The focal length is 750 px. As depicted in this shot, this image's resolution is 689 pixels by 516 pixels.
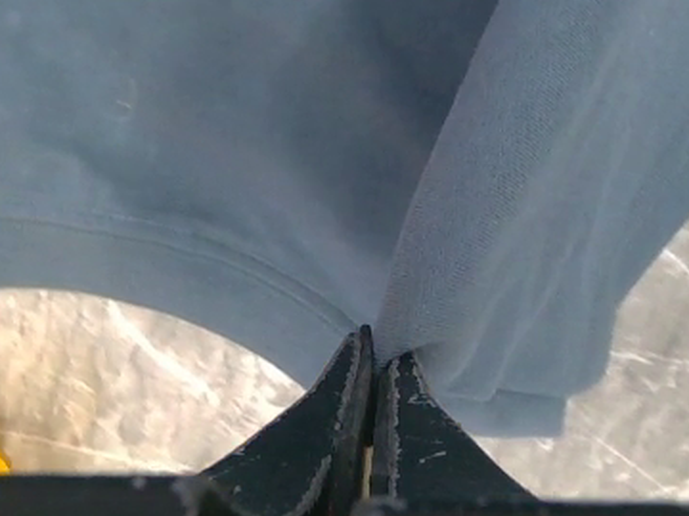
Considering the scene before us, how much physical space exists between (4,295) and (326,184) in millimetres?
109

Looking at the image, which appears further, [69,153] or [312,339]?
[312,339]

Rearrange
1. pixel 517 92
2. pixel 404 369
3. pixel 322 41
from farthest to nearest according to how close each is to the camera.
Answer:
1. pixel 322 41
2. pixel 517 92
3. pixel 404 369

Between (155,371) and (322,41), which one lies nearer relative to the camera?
(322,41)

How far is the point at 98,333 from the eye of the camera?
252 mm

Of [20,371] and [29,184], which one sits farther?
[20,371]

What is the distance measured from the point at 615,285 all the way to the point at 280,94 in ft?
0.41

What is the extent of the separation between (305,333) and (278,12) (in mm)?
101

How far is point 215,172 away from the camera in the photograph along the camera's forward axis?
0.762 ft

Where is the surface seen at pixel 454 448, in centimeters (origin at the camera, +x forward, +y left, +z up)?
(8.9, -1.3, -2.3)

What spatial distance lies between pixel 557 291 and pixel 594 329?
0.087 ft

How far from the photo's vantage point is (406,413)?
3.98 inches

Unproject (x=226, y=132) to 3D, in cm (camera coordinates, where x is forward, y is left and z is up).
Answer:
(22.8, 3.5, 3.7)

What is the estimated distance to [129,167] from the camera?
0.762ft

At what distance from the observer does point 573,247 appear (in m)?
0.22

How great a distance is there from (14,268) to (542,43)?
17.6 cm

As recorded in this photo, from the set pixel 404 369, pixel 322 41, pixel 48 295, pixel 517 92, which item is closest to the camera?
pixel 404 369

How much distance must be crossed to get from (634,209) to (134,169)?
155mm

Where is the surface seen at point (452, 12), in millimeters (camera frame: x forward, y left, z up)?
(216, -32, 71)

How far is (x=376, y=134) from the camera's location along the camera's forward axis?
0.23m

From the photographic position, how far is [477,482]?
78 millimetres

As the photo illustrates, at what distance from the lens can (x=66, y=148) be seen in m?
0.23

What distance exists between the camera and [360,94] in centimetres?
22.4
